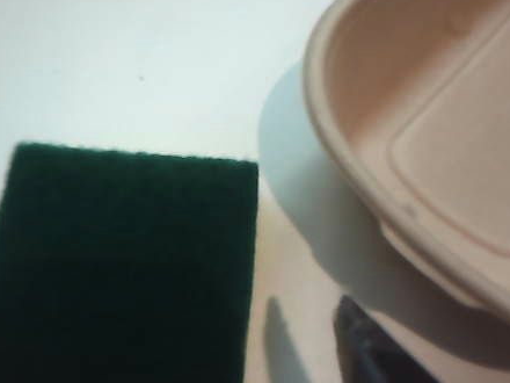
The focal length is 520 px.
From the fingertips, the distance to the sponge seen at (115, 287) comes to 3.9 cm.
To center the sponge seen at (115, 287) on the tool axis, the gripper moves 0.8 cm left and 2.3 cm down.
